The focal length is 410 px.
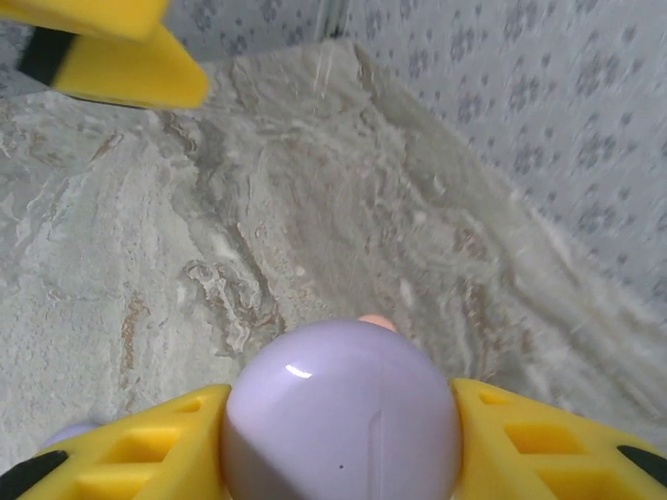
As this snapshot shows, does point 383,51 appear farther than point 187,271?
Yes

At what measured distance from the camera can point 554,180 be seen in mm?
542

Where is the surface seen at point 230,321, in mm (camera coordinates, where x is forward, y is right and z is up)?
(371, -95, -65)

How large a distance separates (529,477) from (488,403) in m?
0.03

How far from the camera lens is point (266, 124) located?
53.3 centimetres

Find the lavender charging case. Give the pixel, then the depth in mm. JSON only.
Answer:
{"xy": [342, 411], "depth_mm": 73}

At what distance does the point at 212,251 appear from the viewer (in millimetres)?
408

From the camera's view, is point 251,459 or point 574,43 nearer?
point 251,459

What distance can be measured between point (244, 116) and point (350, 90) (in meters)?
0.18

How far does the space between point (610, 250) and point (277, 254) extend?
16.73 inches

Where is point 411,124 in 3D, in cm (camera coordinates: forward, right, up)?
(60.3, 11.3, 18.7)

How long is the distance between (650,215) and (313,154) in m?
0.41

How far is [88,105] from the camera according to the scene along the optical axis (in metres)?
0.48

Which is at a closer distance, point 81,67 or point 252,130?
point 81,67

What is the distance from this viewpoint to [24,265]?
35.9cm

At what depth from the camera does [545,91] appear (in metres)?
0.51

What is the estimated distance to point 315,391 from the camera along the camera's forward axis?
7.5 cm

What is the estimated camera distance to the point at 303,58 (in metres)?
0.64
